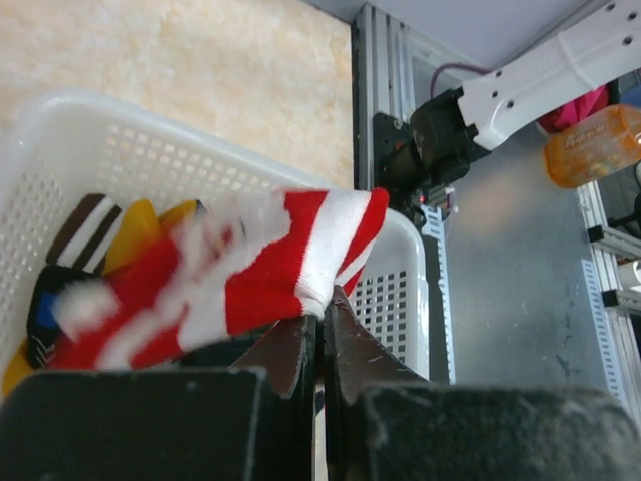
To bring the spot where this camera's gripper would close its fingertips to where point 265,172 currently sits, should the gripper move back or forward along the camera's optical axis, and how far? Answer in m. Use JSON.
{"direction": "forward", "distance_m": 0.217}

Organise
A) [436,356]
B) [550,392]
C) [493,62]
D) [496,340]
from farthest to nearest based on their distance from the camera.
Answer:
[493,62] > [496,340] > [436,356] > [550,392]

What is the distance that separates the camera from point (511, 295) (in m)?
0.640

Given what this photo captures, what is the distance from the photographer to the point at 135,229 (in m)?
0.329

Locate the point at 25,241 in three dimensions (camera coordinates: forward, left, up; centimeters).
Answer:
(30.5, 21.0, 0.0)

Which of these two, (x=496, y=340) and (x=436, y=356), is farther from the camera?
(x=496, y=340)

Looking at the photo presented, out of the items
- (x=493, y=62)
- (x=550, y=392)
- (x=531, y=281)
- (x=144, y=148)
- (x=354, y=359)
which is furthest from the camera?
(x=493, y=62)

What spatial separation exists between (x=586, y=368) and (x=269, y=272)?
2.373 ft

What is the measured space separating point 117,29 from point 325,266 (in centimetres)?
45.7

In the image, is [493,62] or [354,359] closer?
[354,359]

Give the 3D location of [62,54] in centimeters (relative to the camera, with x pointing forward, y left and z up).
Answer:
(41.6, 25.0, 18.0)

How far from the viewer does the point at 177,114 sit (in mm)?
460

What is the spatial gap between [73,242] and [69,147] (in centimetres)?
7.4

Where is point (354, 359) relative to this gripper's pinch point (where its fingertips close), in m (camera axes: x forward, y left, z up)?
(-0.066, -0.006, -0.004)

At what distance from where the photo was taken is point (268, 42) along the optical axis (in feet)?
1.849

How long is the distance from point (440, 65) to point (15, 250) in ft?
2.253

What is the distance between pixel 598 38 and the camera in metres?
0.376

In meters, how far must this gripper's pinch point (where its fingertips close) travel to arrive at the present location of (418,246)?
0.294

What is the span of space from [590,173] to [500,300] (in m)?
0.323

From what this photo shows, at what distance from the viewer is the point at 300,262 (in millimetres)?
126

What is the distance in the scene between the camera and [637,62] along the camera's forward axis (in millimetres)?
367

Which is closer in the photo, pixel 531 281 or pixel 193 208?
pixel 193 208

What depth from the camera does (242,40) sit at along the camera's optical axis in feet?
1.775

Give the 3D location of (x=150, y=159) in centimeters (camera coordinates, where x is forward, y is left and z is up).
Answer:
(35.2, 13.8, 6.6)

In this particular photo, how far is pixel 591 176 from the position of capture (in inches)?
29.95

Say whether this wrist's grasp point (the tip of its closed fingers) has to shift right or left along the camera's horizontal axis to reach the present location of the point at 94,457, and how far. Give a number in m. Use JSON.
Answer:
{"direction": "left", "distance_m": 0.016}

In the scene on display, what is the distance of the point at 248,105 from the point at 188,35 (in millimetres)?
105
